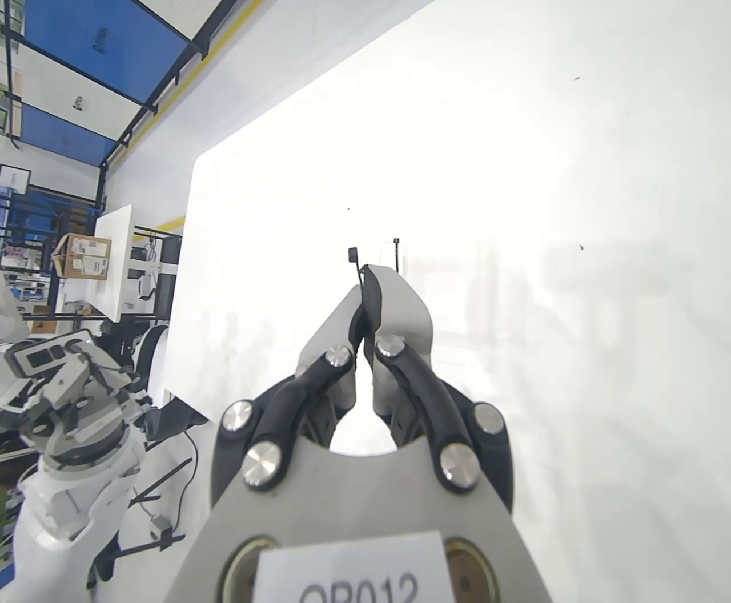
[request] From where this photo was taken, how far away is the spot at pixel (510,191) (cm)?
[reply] 22.9 cm
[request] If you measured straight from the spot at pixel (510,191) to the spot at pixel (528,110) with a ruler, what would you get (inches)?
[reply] 2.8 in
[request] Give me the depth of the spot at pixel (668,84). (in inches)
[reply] 7.0 in
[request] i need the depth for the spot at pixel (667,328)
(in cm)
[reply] 16.5 cm
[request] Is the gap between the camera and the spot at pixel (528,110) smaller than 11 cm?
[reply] no
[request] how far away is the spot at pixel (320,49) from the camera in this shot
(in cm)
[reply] 137.2 cm
